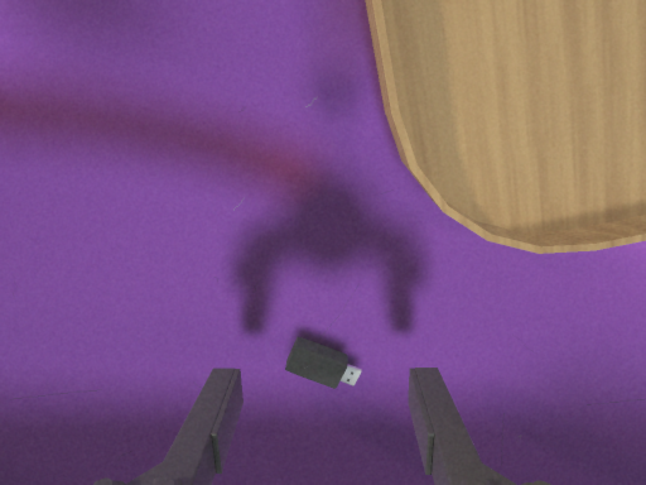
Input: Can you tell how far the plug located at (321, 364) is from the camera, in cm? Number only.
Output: 16.8
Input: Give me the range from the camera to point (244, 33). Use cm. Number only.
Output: 13.9
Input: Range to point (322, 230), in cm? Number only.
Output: 15.9
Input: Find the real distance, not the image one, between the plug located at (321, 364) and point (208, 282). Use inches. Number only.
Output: 2.1
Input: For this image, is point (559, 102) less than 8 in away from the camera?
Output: yes
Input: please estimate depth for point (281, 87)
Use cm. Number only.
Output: 14.4
